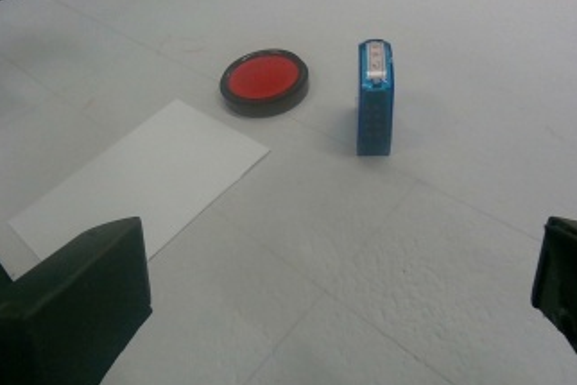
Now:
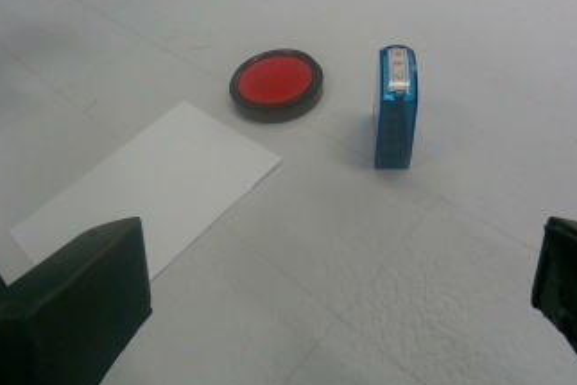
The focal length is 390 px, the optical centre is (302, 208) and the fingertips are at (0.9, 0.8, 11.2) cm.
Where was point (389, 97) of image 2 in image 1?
[367, 85]
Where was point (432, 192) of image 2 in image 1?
[412, 176]
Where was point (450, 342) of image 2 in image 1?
[429, 310]
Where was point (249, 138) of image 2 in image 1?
[239, 131]
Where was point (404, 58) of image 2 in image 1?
[380, 50]
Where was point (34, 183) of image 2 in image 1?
[32, 178]
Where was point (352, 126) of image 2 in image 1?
[336, 118]
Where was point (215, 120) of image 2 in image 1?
[206, 116]
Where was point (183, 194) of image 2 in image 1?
[176, 183]
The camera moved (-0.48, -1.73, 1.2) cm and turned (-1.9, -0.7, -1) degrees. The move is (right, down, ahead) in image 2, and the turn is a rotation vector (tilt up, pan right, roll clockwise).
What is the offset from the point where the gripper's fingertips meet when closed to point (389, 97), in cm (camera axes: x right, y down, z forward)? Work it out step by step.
In image 1: (367, 85)
Lens distortion: small
Without the rotation = (367, 85) rotated by (1.9, 0.7, 1) degrees = (375, 72)
Shift in y = 72 - 97 = -25 px
Pixels from centre = 72 - 208 = -136 px
Depth = (focal length * move down - pixels from centre * move ahead) / shift = (390 * (-1.73) - (-136) * 1.2) / (-25) = (-674.7 - (-163.2)) / (-25) = -511.5 / (-25) = 20.5 cm
Right of the camera = (x - centre x) * depth / focal length = (389 - 302) * 20.5 / 390 = 4.6 cm
Down from the camera = (y - centre y) * depth / focal length = (97 - 208) * 20.5 / 390 = -5.8 cm
Offset = (right, down, depth) - fingertips = (4.6, -5.8, 20.5) - (0.9, 0.8, 11.2) = (3.7, -6.6, 9.3) cm
Between the fingers? no
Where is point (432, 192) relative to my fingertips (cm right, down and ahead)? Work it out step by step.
In image 1: (412, 176)
Lens distortion: small
Without the rotation = (412, 176) rotated by (1.9, 0.7, 1) degrees = (418, 165)
Shift in y = 165 - 192 = -27 px
Pixels from centre = 165 - 208 = -43 px
Depth = (focal length * move down - pixels from centre * move ahead) / shift = (390 * (-1.73) - (-43) * 1.2) / (-27) = (-674.7 - (-51.6)) / (-27) = -623.1 / (-27) = 23.1 cm
Right of the camera = (x - centre x) * depth / focal length = (432 - 302) * 23.1 / 390 = 7.7 cm
Down from the camera = (y - centre y) * depth / focal length = (192 - 208) * 23.1 / 390 = -0.9 cm
Offset = (right, down, depth) - fingertips = (7.7, -0.9, 23.1) - (0.9, 0.8, 11.2) = (6.8, -1.7, 11.9) cm
Between the fingers? no
